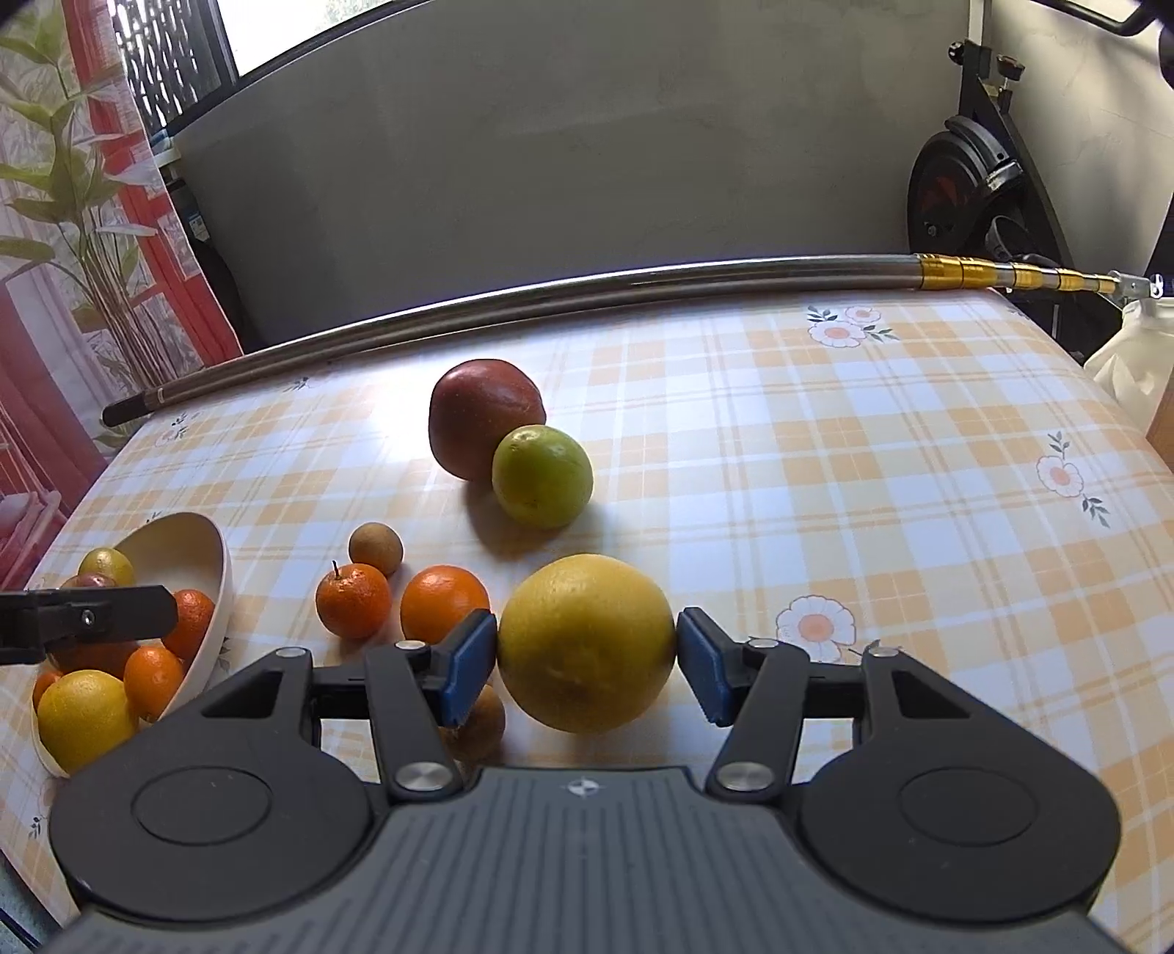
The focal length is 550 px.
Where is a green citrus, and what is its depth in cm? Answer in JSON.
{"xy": [541, 478], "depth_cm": 23.4}
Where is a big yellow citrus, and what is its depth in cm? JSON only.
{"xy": [587, 643], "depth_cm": 12.0}
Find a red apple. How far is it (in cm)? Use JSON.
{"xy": [483, 418], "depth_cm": 25.7}
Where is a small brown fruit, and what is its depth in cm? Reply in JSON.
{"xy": [376, 549], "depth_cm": 24.5}
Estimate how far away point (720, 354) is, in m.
0.34
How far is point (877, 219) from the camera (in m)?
1.16
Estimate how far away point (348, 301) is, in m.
1.49
